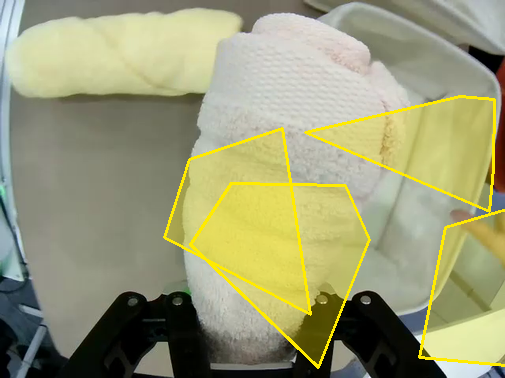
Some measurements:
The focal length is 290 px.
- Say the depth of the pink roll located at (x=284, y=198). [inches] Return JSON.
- {"value_in": 3.2}
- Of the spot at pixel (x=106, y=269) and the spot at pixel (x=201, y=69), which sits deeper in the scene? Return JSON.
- {"value": "spot at pixel (x=106, y=269)"}
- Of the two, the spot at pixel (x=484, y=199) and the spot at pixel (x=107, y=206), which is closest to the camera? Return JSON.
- {"value": "spot at pixel (x=107, y=206)"}
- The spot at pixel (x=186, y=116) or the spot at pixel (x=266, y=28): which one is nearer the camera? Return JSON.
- {"value": "spot at pixel (x=266, y=28)"}
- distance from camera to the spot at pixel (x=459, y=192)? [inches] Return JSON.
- {"value_in": 10.6}
